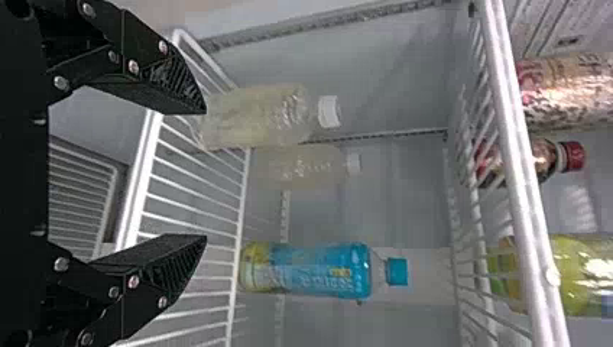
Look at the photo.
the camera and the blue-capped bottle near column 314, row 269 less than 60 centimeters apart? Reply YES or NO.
YES
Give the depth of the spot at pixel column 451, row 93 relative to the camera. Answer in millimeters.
421
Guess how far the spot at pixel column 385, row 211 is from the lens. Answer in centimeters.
53.8
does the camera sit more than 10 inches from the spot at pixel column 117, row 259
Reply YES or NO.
NO
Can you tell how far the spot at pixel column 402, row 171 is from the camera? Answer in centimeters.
54.9
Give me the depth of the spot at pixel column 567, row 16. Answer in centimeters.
29.1
